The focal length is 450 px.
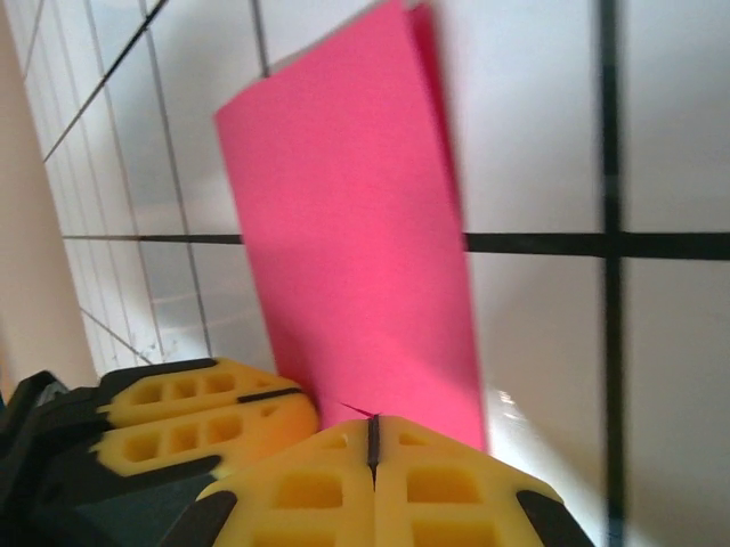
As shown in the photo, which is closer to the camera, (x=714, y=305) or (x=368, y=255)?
(x=714, y=305)

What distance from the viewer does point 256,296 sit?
17.8cm

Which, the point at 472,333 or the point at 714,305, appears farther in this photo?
the point at 472,333

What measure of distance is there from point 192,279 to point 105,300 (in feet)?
0.93

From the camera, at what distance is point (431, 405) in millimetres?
112

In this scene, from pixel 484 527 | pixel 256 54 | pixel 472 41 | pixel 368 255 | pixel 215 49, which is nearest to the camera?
pixel 484 527

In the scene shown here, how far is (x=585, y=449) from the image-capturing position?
0.271 ft

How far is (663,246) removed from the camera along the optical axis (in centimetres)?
6.6

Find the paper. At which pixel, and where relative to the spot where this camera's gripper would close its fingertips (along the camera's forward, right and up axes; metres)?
(353, 251), offset (0.030, -0.005, 0.042)

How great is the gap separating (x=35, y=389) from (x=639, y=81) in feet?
0.68

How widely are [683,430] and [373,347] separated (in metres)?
0.07

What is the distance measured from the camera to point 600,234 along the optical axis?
73 mm

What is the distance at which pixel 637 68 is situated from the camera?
0.06 meters

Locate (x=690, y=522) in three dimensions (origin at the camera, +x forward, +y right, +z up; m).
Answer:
(0.072, 0.052, -0.039)

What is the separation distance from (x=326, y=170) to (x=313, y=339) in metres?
0.06

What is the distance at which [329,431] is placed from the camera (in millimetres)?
83

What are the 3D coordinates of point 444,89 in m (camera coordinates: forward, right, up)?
(0.089, 0.016, 0.038)

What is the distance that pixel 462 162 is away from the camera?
9.0cm
